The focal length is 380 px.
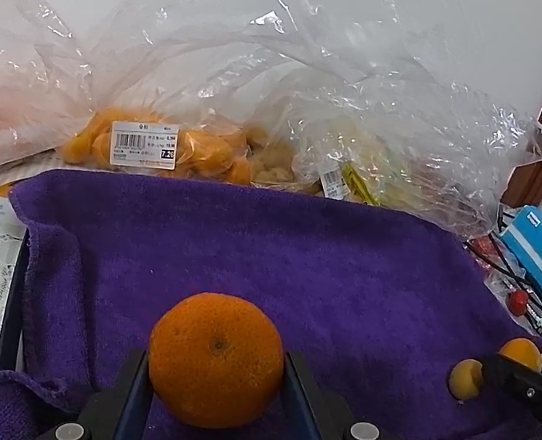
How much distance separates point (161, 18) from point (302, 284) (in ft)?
0.60

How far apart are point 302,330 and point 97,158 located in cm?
20.7

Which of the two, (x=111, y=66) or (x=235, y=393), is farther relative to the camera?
(x=111, y=66)

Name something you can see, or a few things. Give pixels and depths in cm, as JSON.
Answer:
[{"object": "purple towel", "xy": [284, 255], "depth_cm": 26.8}, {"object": "deep orange tangerine", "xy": [216, 348], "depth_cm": 9.7}, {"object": "small fruit", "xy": [466, 379], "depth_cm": 20.1}]

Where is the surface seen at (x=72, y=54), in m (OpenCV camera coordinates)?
(-0.099, -0.090, 0.165)

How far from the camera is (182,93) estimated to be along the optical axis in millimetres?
264

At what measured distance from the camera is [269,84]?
0.965 feet

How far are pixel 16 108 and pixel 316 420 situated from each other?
215 mm

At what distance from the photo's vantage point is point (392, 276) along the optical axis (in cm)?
29.6

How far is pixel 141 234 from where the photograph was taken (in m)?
0.23

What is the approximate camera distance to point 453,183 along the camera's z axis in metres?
0.31

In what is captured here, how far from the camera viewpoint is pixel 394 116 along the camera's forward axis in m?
0.28

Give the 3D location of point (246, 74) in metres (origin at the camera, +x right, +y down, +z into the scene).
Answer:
(-0.015, -0.106, 0.261)

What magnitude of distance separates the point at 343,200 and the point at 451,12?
34.1cm

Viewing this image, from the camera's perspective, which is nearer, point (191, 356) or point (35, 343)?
point (191, 356)

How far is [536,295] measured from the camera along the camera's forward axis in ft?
1.18

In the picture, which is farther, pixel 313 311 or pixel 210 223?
pixel 210 223

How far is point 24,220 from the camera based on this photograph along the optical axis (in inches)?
6.15
